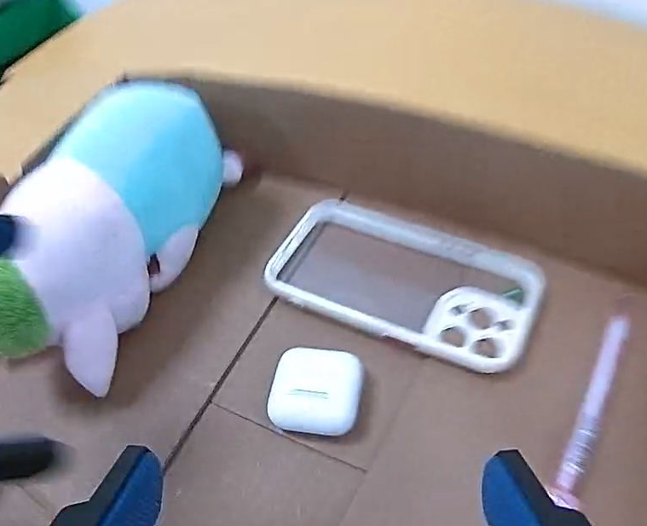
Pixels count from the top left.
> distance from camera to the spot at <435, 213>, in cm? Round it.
33 centimetres
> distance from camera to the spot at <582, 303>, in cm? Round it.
27 centimetres
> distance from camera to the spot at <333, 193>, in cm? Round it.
35 centimetres
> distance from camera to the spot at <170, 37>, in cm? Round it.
61 centimetres
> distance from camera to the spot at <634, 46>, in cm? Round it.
51 centimetres
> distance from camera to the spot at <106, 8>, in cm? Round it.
77 centimetres
